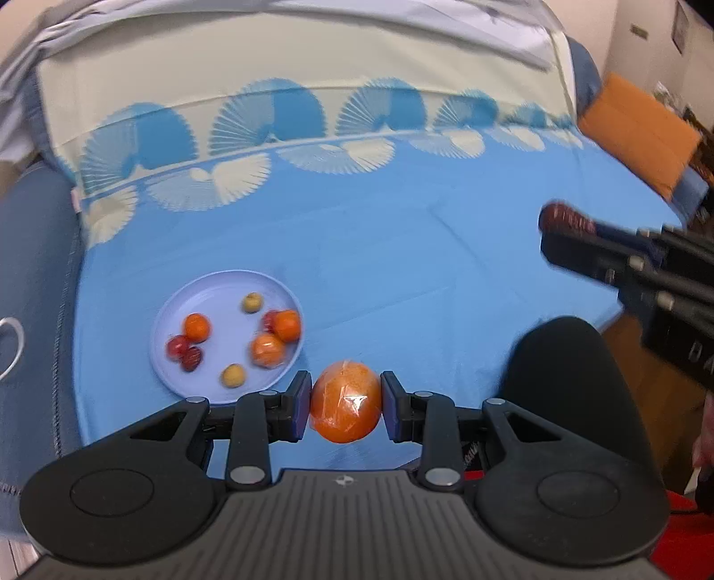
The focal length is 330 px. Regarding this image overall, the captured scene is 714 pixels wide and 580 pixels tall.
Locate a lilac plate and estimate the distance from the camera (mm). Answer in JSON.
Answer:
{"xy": [223, 298], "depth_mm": 434}

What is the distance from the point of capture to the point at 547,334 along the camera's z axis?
1.244 ft

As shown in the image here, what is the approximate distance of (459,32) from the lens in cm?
65.2

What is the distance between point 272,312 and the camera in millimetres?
395

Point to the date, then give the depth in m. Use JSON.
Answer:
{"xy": [564, 216], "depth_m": 0.130}

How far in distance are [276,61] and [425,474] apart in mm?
760

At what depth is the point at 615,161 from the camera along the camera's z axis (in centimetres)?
92.4

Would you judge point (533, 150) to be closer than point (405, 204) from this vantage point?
No

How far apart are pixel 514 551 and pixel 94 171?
777 mm

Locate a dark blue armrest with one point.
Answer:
(35, 250)

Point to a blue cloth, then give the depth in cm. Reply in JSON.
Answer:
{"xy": [401, 250], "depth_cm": 52.5}

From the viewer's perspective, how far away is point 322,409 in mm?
125

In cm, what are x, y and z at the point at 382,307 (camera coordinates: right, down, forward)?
(4.7, 1.3, 45.0)

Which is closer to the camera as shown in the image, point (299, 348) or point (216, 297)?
point (299, 348)

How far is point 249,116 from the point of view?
2.039 ft

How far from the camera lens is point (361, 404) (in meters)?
0.12

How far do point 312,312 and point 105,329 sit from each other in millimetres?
311

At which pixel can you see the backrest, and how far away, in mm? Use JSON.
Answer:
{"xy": [267, 58], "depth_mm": 555}

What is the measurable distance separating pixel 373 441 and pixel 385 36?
83.8 centimetres

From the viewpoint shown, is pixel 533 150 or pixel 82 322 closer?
pixel 82 322

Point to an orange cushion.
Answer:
(638, 134)

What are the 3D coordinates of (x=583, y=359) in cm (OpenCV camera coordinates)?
(28.0, 7.4, 31.6)

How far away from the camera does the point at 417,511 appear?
0.05m
